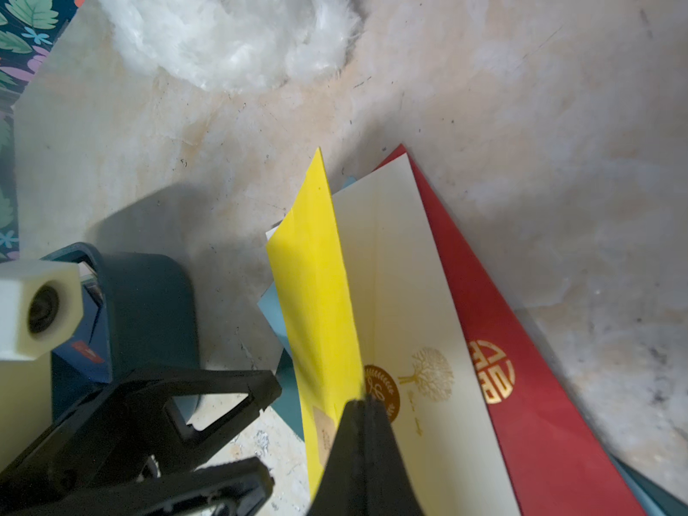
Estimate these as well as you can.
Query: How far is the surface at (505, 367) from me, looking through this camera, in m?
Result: 0.129
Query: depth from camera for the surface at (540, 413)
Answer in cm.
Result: 12.2
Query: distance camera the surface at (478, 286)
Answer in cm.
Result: 13.4
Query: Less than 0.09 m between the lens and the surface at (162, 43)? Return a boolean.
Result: false
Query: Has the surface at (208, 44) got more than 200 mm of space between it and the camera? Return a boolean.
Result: false
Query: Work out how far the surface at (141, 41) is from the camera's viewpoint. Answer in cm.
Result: 14.7
